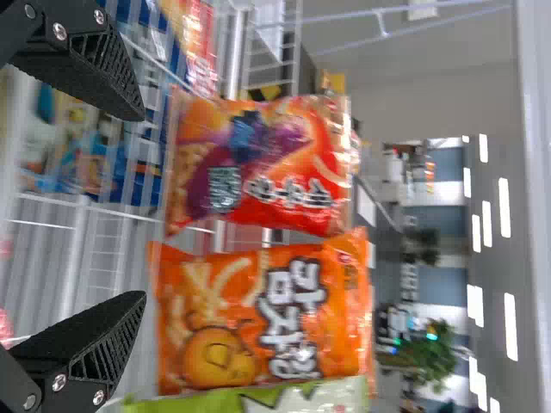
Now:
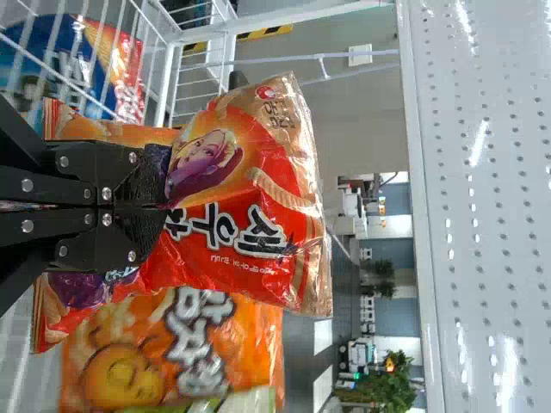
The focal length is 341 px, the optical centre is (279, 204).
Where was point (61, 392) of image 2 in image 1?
[160, 366]
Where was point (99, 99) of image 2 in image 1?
[176, 73]
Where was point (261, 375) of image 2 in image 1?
[352, 362]
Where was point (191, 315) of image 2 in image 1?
[283, 301]
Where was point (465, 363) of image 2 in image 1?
out of view
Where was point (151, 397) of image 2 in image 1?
[245, 378]
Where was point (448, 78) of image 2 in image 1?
out of view
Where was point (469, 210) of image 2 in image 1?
out of view
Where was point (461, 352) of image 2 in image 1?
out of view
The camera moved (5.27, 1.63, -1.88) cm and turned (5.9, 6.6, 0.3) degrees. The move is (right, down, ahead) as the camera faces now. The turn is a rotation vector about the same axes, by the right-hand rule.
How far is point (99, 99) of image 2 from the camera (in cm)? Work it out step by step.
In image 1: (176, 73)
Lens distortion: small
Without the rotation = (176, 73) rotated by (-5.9, -6.6, -0.3) degrees = (135, 108)
Shift in x = 135 - 99 = 36 px
Pixels from centre = 135 - 279 = -144 px
Depth = (focal length * move right - pixels from centre * move ahead) / shift = (341 * 5.27 - (-144) * (-1.88)) / 36 = (1797.07 - 270.72) / 36 = 1526.35 / 36 = 42.4 cm
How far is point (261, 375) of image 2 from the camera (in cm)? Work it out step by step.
In image 1: (352, 362)
Lens distortion: small
Without the rotation = (352, 362) rotated by (-5.9, -6.6, -0.3) degrees = (316, 403)
Shift in x = 316 - 261 = 55 px
Pixels from centre = 316 - 279 = 37 px
Depth = (focal length * move right - pixels from centre * move ahead) / shift = (341 * 5.27 - 37 * (-1.88)) / 55 = (1797.07 - (-69.56)) / 55 = 1866.63 / 55 = 33.9 cm
